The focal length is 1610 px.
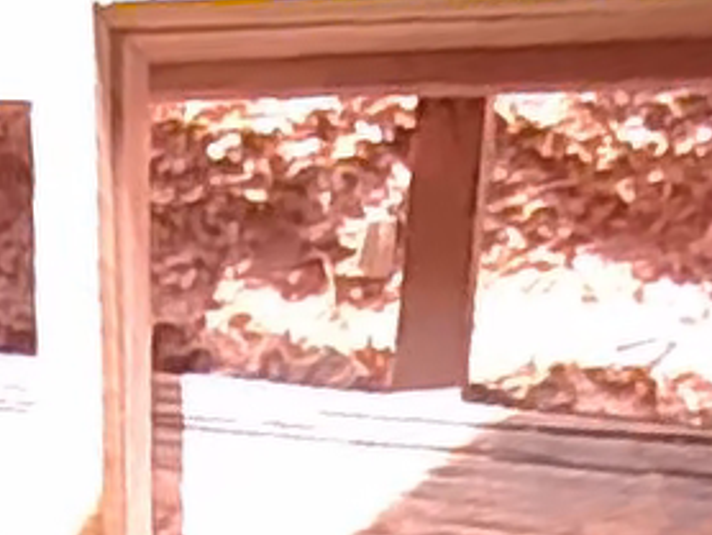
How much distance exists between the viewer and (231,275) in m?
1.057

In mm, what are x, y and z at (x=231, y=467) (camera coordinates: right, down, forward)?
(-52, 84, 675)

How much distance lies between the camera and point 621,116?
39.36 inches

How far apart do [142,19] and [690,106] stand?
43.8 centimetres

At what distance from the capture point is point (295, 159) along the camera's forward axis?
1.016 m

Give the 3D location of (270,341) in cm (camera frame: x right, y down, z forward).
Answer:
(-5.6, 4.9, 106.1)

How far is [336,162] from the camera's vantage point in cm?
102.3

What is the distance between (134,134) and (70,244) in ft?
0.242

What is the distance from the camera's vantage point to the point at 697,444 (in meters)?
0.649

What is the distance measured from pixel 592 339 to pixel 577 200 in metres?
0.092

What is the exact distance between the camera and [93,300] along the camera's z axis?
608 millimetres

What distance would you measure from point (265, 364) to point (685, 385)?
0.278 meters

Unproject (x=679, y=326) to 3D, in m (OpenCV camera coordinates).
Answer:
(0.214, 0.039, 1.052)

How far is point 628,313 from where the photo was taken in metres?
1.047

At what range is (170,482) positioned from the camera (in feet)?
2.210

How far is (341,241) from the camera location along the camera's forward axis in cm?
104.2

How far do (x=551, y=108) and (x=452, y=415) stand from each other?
0.385 metres
